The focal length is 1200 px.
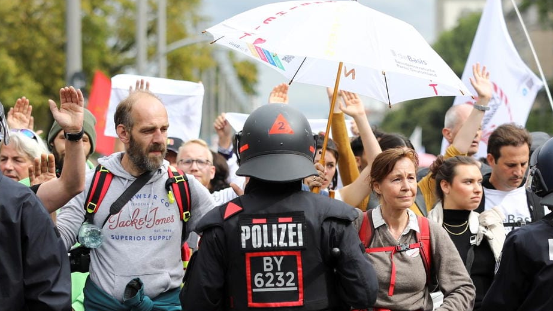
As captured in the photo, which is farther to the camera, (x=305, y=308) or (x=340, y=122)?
(x=340, y=122)

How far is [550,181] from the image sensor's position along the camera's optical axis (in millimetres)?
5445

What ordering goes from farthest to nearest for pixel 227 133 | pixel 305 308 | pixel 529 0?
pixel 529 0
pixel 227 133
pixel 305 308

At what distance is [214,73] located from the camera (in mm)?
58319

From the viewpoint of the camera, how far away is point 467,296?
597cm

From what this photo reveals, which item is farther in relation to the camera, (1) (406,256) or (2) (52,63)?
(2) (52,63)

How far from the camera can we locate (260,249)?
5.01 metres

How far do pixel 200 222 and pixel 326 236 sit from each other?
0.56 meters

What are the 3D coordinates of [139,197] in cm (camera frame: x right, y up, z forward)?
(-67, -20, 581)

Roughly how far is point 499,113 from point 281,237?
5.50 metres

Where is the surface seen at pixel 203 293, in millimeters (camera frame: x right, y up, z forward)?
(-310, -588, 5068)

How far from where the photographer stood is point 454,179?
6638 millimetres

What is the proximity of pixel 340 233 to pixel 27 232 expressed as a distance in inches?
51.2

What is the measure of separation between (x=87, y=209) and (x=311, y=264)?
1321 millimetres

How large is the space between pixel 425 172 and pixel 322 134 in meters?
0.88

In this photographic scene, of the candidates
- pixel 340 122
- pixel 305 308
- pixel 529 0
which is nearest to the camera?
pixel 305 308

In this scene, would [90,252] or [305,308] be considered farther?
[90,252]

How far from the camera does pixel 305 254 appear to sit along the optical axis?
16.4 feet

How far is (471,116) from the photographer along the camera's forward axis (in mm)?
7382

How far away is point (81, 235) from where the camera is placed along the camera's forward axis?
572 cm

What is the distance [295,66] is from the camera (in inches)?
286

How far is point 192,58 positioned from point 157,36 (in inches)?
111

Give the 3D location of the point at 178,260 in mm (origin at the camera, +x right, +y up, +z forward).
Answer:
(-479, -516, 5867)
